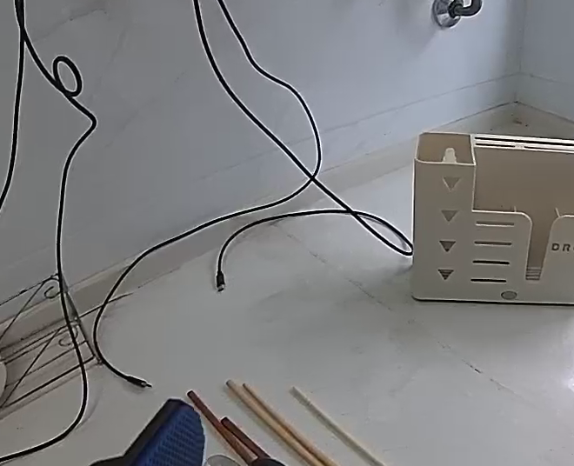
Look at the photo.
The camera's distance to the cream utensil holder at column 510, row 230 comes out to 49.3 cm.
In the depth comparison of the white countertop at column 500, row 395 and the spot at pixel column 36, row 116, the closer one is the white countertop at column 500, row 395.
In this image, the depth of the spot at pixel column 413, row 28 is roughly 75.7 cm.
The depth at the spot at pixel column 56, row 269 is 60.6 cm.
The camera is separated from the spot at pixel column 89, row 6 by 50.5 cm.
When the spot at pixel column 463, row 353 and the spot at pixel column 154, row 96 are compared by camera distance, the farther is the spot at pixel column 154, row 96.
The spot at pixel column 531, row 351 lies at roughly 48.1 cm from the camera.
